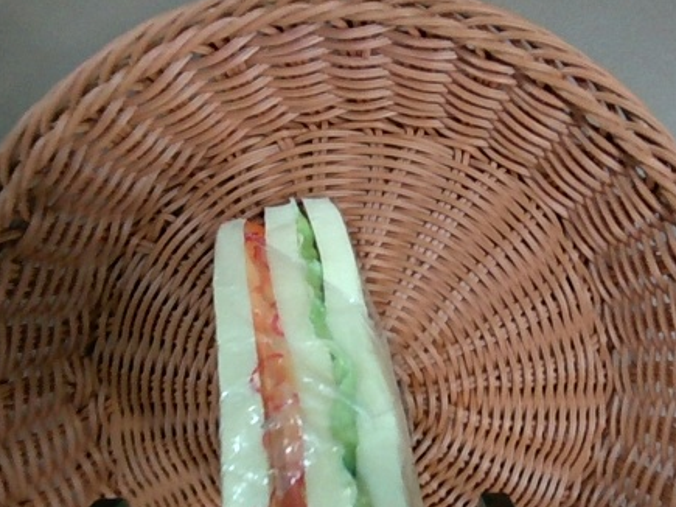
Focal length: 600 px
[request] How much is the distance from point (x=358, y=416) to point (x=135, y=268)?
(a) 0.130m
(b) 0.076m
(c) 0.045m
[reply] a
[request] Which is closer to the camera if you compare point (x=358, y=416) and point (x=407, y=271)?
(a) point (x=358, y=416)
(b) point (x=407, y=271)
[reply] a
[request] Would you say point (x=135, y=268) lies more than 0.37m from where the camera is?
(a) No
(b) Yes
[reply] a
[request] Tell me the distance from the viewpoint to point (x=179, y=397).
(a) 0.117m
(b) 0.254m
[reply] b
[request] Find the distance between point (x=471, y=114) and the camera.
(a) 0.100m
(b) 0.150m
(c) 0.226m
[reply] c
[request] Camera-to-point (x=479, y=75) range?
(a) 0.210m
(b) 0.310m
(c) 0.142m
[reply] a
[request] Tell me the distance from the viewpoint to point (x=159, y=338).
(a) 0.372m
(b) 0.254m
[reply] b
